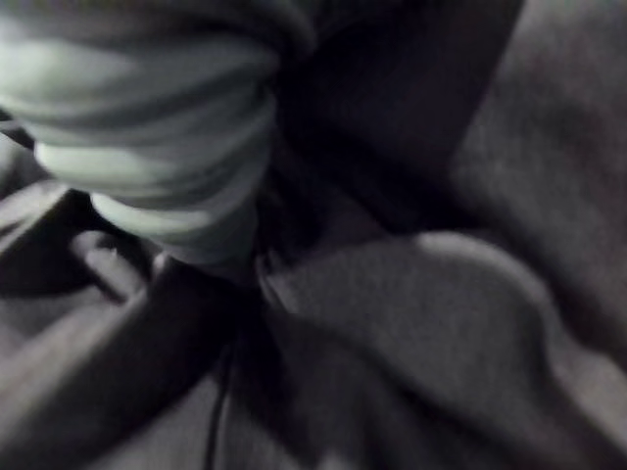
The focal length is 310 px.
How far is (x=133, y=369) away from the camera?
7.1cm

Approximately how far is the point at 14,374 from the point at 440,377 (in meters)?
0.096

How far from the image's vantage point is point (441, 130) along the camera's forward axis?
67mm

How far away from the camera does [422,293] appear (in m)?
0.075

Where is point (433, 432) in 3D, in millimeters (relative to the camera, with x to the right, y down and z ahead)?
(30, 41, 68)

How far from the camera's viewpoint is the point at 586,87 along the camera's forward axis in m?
0.052

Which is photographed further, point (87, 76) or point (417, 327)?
point (417, 327)

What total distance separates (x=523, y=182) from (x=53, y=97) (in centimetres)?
8.4

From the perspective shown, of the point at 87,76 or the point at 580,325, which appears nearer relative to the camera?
the point at 87,76

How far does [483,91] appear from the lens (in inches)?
2.42

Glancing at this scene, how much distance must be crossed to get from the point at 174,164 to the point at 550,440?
0.093 m

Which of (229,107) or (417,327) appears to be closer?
(229,107)

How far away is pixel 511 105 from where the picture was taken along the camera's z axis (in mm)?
60

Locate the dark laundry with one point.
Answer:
[441, 324]

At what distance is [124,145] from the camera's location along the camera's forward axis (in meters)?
0.051

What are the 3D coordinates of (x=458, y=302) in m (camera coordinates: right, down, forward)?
(0.038, 0.013, 0.073)

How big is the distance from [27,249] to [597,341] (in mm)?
145

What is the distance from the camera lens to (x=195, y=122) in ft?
0.161
